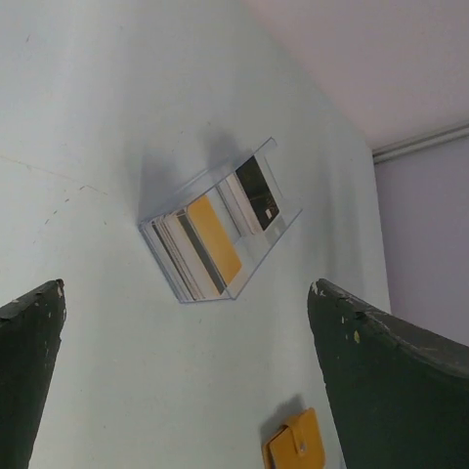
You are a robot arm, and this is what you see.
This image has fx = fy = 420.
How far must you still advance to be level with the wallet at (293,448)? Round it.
about 4 centimetres

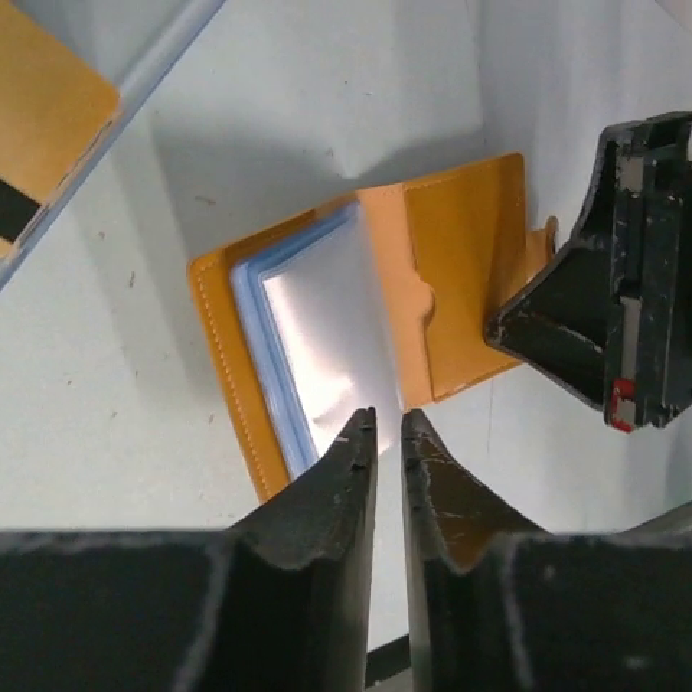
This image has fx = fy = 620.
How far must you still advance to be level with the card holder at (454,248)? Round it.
about 12 centimetres

